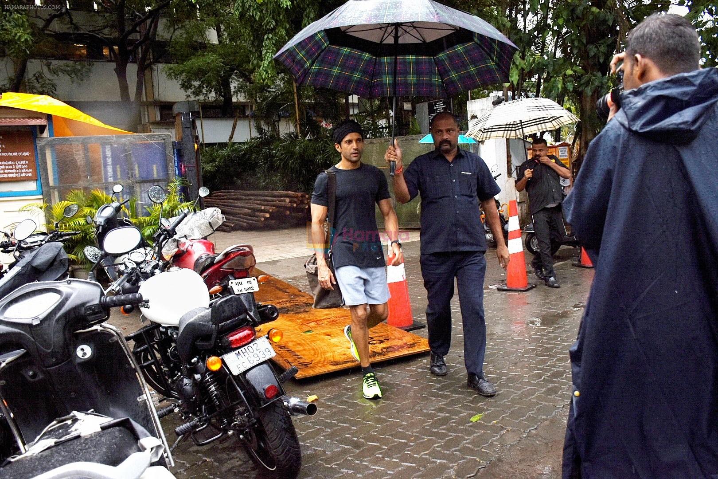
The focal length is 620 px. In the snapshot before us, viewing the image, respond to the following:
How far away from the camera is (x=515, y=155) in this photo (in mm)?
12984

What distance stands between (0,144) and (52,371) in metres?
6.96

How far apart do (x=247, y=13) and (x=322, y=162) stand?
5021mm

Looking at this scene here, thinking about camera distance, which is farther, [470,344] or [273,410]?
[470,344]

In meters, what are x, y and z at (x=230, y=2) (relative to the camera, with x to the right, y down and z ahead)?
(-3.71, -6.81, 17.77)

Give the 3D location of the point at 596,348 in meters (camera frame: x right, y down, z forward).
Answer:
(0.76, 0.35, 1.98)

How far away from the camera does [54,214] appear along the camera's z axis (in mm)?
8453

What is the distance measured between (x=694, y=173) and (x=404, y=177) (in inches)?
119

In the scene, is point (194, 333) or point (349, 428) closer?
point (194, 333)

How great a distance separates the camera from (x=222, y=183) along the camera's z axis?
20.7 m

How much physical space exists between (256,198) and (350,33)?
12.0 meters

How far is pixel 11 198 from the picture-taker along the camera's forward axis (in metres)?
8.53

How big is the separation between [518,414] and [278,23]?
35.5ft

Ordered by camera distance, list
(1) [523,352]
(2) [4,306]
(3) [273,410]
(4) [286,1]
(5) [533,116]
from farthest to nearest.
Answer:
1. (4) [286,1]
2. (5) [533,116]
3. (1) [523,352]
4. (3) [273,410]
5. (2) [4,306]

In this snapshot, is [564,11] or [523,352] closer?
[523,352]

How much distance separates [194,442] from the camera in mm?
3756

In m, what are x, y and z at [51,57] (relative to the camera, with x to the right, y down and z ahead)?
(-12.66, -7.47, 25.36)

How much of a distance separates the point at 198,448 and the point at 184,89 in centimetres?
2328

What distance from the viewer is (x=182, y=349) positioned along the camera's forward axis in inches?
133

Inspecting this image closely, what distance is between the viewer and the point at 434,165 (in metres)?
4.77

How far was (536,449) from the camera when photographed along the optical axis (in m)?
3.64

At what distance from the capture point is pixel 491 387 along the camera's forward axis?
447cm

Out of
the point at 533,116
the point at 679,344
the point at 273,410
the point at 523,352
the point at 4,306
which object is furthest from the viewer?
the point at 533,116
